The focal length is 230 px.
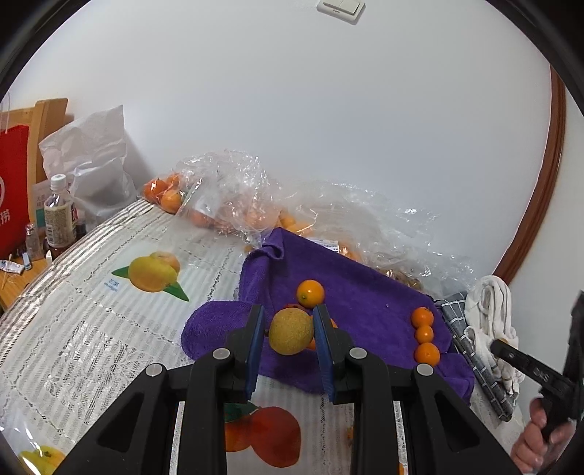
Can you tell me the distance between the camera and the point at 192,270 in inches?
9.36

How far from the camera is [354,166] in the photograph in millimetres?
402

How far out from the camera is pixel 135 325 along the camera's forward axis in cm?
15.1

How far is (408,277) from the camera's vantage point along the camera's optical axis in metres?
0.41

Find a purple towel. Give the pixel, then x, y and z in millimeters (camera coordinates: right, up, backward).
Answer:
[365, 303], at (118, -76, -324)

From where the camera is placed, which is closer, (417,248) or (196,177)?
(196,177)

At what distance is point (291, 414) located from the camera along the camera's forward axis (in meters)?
0.15

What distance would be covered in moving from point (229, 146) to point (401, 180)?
35.7 centimetres

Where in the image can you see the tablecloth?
(91, 311)

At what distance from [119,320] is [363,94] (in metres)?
0.50

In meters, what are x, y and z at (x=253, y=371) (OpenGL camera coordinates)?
(-0.013, -0.044, -0.076)

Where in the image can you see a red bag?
(11, 190)

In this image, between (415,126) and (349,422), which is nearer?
(349,422)

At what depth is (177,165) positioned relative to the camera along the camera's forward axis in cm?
31.6

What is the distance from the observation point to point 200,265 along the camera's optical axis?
251 mm

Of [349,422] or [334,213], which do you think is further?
[334,213]

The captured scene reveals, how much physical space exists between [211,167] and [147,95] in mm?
295

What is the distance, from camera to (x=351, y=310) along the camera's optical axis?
0.29m

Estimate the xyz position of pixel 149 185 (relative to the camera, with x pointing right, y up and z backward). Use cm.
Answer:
(-22.3, 10.9, -29.8)

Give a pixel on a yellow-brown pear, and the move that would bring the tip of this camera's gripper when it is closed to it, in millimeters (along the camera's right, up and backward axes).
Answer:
(291,331), offset (2, -8, 11)

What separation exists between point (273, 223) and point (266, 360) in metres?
0.21
